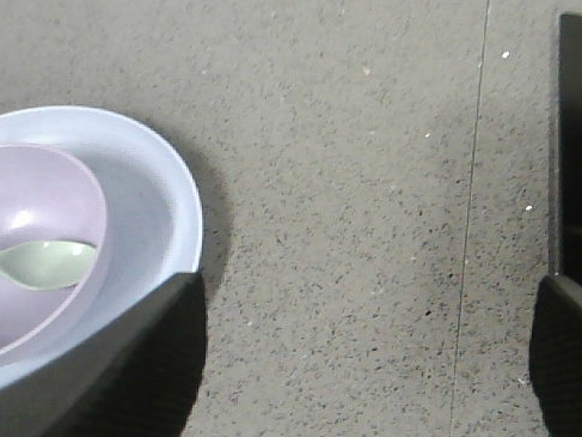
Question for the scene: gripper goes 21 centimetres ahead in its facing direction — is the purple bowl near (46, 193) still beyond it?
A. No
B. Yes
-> B
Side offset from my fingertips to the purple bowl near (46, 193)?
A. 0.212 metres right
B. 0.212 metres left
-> B
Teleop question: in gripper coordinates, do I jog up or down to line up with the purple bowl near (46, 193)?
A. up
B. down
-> B
